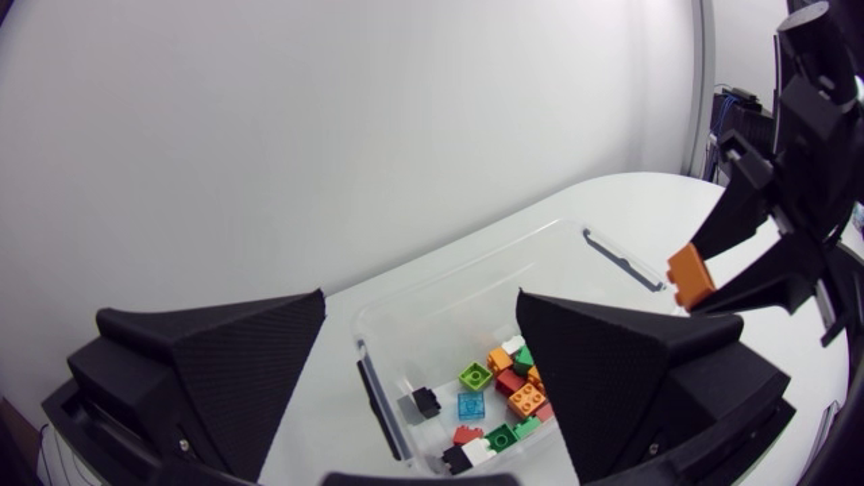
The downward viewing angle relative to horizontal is 38°.
